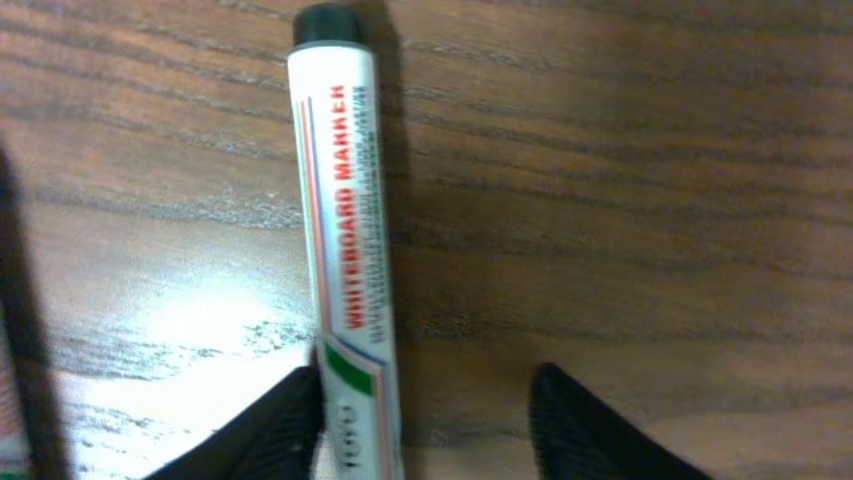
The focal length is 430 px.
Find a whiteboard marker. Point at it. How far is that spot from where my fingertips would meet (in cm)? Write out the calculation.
Where the fingertips would meet: pixel (421, 397), depth: about 9.5 cm
Whiteboard marker: pixel (329, 60), depth: about 7.7 cm
Ahead = object depth - fingertip depth = 7.7 - 9.5 = -1.8 cm
Right of the fingertips: about -1.6 cm
Down from the fingertips: about -6.6 cm
Total distance = sqrt(ahead^2 + right^2 + down^2) = sqrt((-1.8)^2 + (-1.6)^2 + (-6.6)^2) = 7.0 cm
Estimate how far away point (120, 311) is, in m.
0.10
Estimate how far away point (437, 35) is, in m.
0.09
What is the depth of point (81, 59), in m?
0.09
